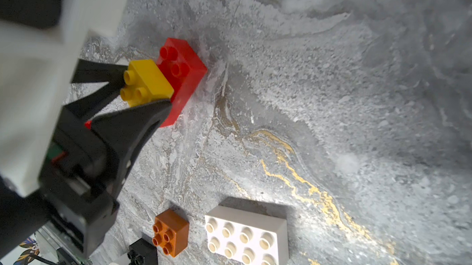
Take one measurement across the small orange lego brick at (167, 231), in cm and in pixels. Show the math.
Real span ≈ 4.0 cm
Edges: (155, 222), (186, 245)
Span in the image = √((186 − 155)² + (245 − 222)²) = 39 px
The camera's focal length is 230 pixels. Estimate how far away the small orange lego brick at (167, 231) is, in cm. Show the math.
Distance = focal length × real span / span in the image = 230 × 4.0 / 39 = 23.6 cm
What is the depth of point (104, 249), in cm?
38.5
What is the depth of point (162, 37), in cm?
19.6
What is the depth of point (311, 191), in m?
0.151
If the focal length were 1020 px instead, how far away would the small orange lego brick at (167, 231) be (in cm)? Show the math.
Distance = focal length × real span / span in the image = 1020 × 4.0 / 39 = 104.6 cm
